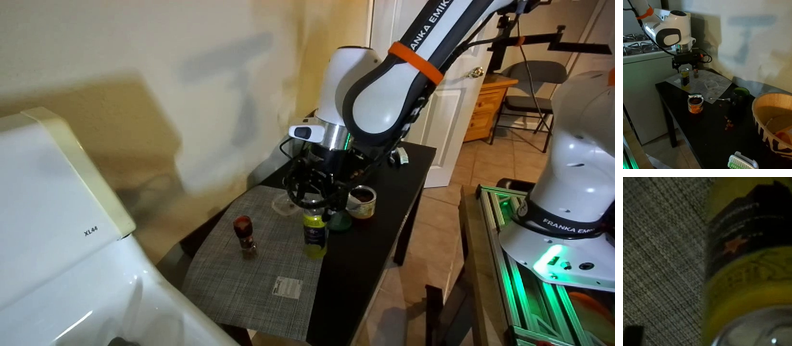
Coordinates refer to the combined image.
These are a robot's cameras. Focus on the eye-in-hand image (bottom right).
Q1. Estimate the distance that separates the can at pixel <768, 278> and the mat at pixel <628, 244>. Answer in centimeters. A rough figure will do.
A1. approx. 15 centimeters

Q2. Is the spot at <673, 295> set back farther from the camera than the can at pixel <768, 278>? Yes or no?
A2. yes

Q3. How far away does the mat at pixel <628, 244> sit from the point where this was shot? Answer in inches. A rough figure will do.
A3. approx. 12 inches

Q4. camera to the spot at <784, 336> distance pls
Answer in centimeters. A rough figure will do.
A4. approx. 16 centimeters

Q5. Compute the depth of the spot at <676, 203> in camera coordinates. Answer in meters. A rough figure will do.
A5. approx. 0.28 meters

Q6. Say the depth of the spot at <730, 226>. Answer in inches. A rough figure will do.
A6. approx. 8 inches

